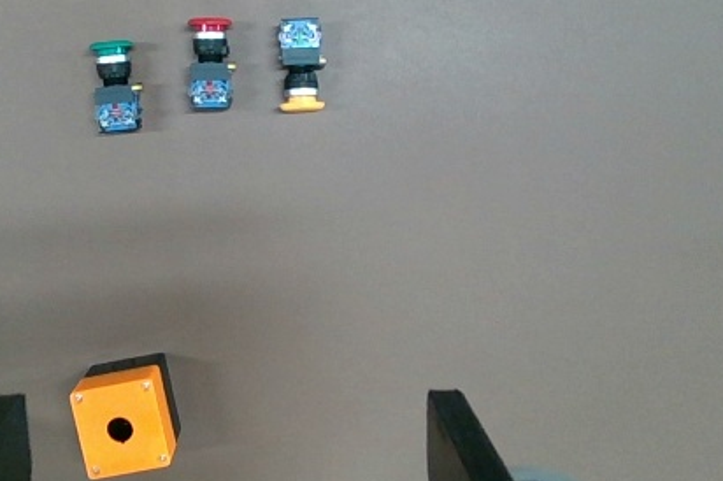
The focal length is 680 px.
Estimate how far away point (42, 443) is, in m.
0.634
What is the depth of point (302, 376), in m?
0.625
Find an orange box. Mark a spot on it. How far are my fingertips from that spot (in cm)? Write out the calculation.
Where the fingertips would meet: pixel (227, 404), depth ≈ 16.4 cm
Orange box: pixel (125, 418), depth ≈ 56.6 cm
Ahead = object depth - fingertip depth = 56.6 - 16.4 = 40.2 cm
Right of the fingertips ≈ -11.2 cm
Down from the fingertips ≈ 15.9 cm
Total distance = sqrt(ahead^2 + right^2 + down^2) = sqrt(40.2^2 + (-11.2)^2 + 15.9^2) = 44.7 cm
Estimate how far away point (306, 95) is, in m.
0.575
